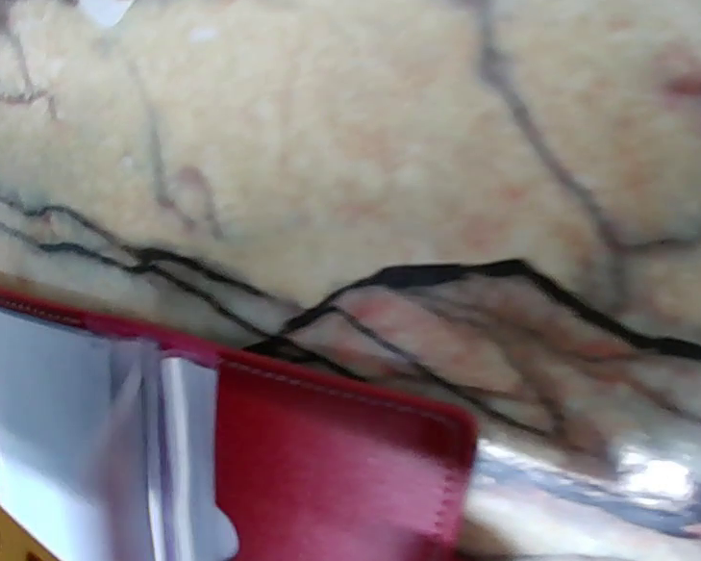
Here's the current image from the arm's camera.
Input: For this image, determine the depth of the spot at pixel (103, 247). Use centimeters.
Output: The depth is 15.1 cm.
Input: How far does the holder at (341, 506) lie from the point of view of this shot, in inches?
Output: I'd say 5.3 in.
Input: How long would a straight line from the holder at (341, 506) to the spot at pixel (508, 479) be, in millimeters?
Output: 37 mm
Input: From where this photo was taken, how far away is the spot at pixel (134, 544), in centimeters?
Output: 16.1 cm.
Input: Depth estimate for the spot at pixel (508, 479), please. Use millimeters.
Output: I'd say 127 mm.
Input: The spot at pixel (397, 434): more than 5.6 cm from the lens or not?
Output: yes
